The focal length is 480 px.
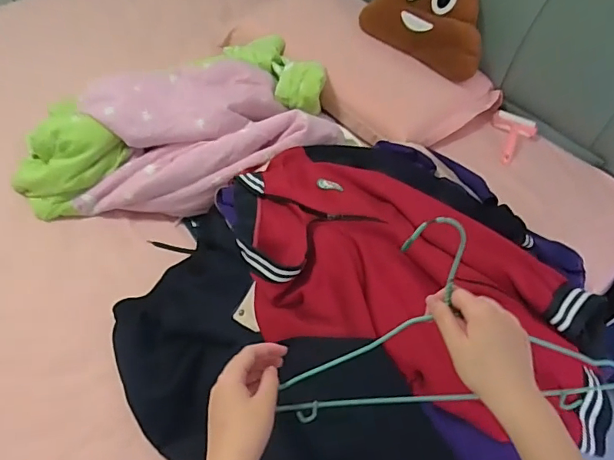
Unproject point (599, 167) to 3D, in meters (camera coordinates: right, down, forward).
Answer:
(0.751, -0.159, 1.219)

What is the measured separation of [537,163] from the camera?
1208 mm

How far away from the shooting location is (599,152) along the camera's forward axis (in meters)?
1.250

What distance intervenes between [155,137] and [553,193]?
93.7cm

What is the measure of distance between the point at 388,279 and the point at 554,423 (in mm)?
331

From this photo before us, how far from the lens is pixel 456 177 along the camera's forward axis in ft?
3.616

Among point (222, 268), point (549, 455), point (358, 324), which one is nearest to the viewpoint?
point (549, 455)

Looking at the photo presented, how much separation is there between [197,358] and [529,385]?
0.531 m

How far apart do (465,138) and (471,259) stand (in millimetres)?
593

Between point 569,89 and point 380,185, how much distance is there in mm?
699

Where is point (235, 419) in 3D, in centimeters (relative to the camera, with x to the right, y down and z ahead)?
(-5.9, 15.6, 38.4)

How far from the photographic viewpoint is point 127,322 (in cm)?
85.3

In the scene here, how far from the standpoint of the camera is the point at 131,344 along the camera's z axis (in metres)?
0.829

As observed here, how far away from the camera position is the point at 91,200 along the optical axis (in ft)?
3.296

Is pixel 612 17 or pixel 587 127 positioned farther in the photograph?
pixel 587 127

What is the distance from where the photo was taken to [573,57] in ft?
3.883

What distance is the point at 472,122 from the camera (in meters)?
1.233

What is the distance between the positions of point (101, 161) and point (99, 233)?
0.154 meters

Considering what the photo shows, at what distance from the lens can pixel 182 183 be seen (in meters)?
0.980

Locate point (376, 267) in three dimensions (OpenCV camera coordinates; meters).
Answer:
(0.100, 0.055, 0.686)

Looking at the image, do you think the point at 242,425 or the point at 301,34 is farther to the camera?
the point at 301,34

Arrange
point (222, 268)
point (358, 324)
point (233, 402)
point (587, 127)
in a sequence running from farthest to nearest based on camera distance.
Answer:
1. point (587, 127)
2. point (222, 268)
3. point (358, 324)
4. point (233, 402)

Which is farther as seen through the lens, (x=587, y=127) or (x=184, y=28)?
(x=184, y=28)
